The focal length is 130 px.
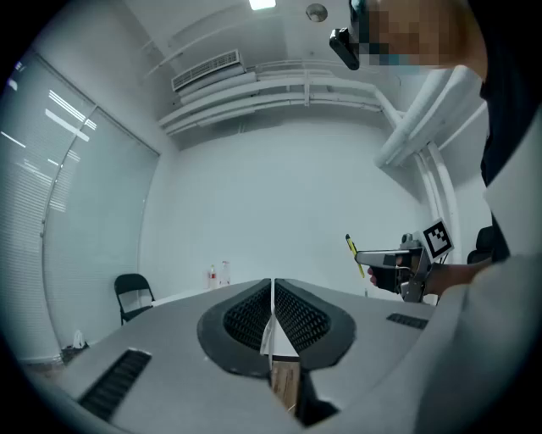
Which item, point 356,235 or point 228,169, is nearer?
point 356,235

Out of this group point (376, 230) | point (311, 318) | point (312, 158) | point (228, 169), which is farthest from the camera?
point (228, 169)

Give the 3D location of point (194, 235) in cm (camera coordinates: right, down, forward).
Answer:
(-88.1, 21.7, 131.7)

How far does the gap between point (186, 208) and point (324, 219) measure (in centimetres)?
158.6

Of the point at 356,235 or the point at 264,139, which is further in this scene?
the point at 264,139

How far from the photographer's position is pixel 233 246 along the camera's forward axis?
121.1cm

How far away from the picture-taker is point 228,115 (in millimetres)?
1390

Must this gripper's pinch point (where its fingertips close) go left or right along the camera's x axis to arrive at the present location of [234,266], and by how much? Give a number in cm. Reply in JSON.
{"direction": "left", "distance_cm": 37.1}

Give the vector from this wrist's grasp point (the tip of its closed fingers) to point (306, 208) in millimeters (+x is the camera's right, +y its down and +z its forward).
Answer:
(326, -130, 1074)

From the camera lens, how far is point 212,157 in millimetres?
1559

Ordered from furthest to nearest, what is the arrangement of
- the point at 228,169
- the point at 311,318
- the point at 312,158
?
the point at 228,169
the point at 312,158
the point at 311,318

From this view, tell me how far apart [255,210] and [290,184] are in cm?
44.8

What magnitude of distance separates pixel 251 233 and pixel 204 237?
541mm

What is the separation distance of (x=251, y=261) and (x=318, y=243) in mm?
634

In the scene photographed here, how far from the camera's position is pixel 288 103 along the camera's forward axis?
4.063ft

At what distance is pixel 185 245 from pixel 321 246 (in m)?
1.473

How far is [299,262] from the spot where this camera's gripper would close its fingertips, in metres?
1.056

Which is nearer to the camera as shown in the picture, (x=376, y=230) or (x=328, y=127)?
(x=376, y=230)

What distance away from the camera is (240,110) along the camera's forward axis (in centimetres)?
132.8

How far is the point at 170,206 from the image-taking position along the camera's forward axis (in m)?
1.494

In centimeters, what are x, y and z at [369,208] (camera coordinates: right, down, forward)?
(96.3, -7.1, 107.8)

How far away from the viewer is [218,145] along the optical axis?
1.601m

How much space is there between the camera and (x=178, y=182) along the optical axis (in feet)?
5.168

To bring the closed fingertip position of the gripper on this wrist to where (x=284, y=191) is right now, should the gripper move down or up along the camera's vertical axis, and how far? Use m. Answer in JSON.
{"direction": "up", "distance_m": 0.305}

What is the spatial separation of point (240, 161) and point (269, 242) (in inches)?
39.77

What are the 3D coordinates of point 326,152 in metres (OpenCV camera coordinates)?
(0.621, -0.728, 1.298)

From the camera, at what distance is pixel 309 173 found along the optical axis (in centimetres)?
126.7
